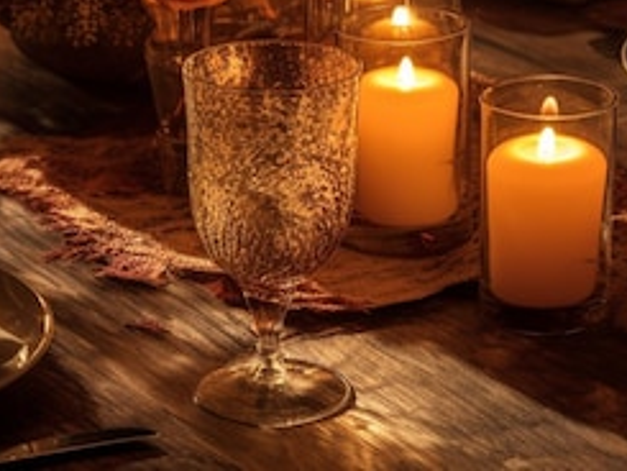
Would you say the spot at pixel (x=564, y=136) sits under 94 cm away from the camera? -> No
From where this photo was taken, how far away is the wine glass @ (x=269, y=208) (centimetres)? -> 157 cm
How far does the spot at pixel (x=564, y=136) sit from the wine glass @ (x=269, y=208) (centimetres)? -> 17 cm
